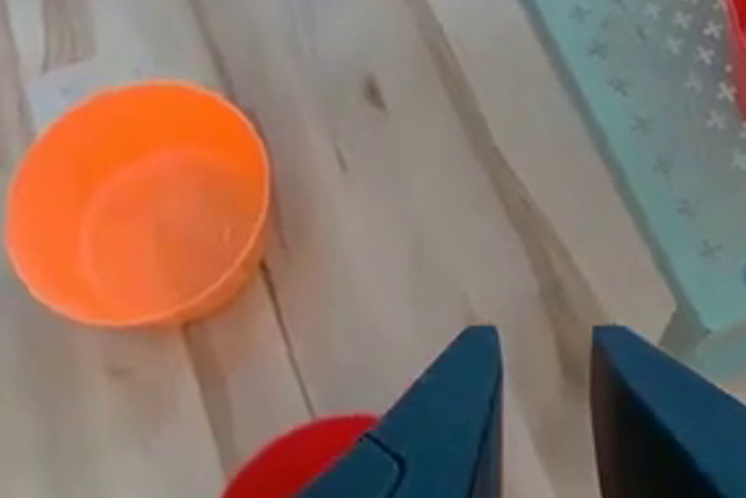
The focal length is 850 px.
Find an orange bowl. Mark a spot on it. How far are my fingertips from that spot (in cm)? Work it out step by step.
Where the fingertips would meet: pixel (564, 373), depth ≈ 10.9 cm
Orange bowl: pixel (136, 202), depth ≈ 42.5 cm
Ahead = object depth − fingertip depth = 42.5 − 10.9 = 31.6 cm
Right of the fingertips ≈ -18.4 cm
Down from the fingertips ≈ -3.2 cm
Straight-line distance = √(ahead² + right² + down²) = √(31.6² + (-18.4)² + (-3.2)²) = 36.7 cm
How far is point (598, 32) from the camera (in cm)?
30.0
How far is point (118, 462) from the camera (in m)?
0.381
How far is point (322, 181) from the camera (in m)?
0.432
